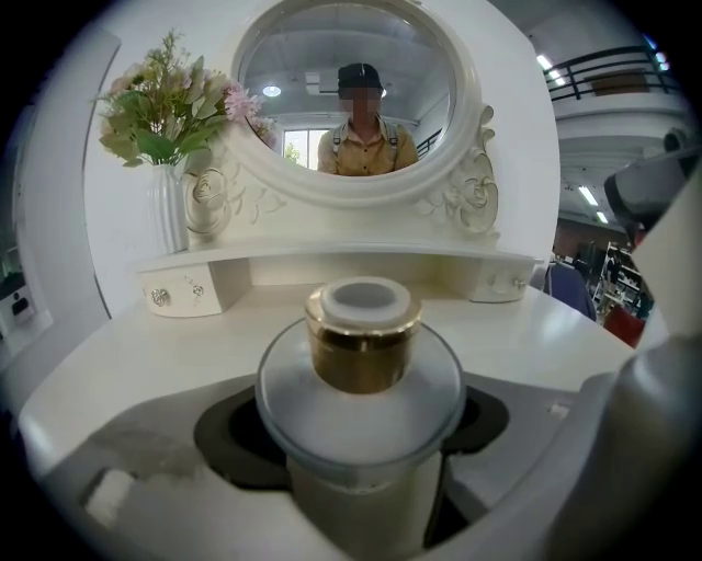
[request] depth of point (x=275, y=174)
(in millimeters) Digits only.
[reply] 230
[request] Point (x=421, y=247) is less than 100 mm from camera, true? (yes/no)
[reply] No.
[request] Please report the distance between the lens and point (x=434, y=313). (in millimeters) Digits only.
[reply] 215
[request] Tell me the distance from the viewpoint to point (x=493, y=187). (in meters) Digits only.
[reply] 0.26
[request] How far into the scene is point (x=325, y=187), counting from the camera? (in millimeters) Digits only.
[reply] 248
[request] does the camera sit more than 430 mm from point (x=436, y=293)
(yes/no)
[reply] No.
